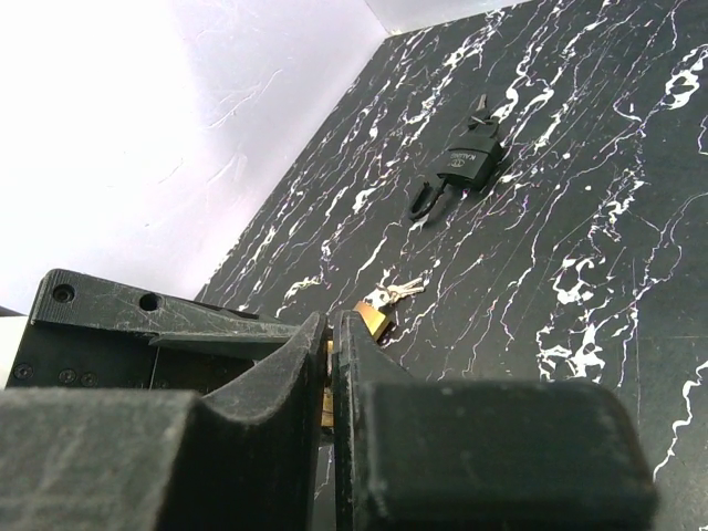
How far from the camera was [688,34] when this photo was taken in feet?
1.251

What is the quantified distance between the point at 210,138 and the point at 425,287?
491 mm

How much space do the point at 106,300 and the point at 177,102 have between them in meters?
0.603

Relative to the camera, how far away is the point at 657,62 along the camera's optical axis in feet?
1.269

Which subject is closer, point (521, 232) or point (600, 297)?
point (600, 297)

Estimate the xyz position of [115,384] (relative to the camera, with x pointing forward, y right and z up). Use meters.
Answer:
(0.185, -0.103, -0.049)

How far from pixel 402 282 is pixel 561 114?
0.755ft

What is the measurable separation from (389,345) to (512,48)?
410mm

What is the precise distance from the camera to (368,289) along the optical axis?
472mm

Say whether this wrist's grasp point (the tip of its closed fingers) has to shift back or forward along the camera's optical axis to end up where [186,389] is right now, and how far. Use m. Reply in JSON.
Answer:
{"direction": "forward", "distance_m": 0.052}

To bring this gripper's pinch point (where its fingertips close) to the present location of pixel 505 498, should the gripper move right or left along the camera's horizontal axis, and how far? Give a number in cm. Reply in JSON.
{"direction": "right", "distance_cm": 1.8}

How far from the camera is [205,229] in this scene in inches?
29.69

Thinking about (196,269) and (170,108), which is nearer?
(170,108)

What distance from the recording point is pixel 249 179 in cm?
77.4

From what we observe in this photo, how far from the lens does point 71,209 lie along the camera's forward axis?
0.641 metres

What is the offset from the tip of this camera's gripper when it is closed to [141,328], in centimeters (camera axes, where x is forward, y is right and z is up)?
(2.5, -7.8, -0.7)

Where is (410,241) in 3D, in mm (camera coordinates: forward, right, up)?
(470, 60, 30)

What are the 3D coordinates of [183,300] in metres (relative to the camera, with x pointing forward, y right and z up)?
(0.181, -0.072, -0.013)

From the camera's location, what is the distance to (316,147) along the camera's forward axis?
75.9cm

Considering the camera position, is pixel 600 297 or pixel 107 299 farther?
pixel 600 297

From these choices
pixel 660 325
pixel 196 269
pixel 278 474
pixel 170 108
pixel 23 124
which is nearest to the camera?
pixel 278 474

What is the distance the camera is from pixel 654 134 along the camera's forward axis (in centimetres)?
35.0

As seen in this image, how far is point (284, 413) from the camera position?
0.229ft

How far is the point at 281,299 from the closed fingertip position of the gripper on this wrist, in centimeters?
43.3

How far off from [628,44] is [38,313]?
523 millimetres

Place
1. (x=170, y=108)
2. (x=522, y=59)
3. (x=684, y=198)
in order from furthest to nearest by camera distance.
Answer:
(x=170, y=108)
(x=522, y=59)
(x=684, y=198)

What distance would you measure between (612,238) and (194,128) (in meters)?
0.627
